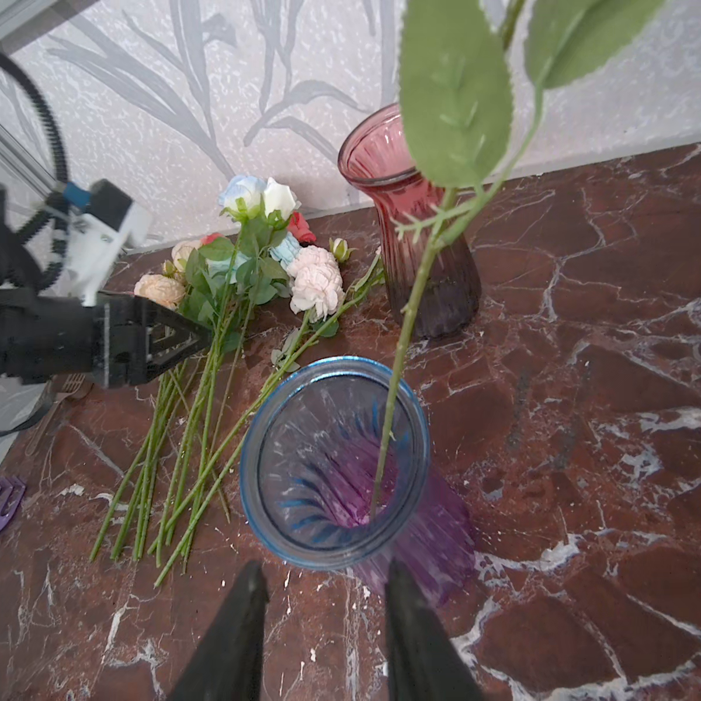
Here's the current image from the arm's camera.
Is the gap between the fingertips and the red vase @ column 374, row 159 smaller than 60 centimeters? Yes
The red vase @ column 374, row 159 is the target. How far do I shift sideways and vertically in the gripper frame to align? Right: 5.4 centimeters; up: 7.4 centimeters
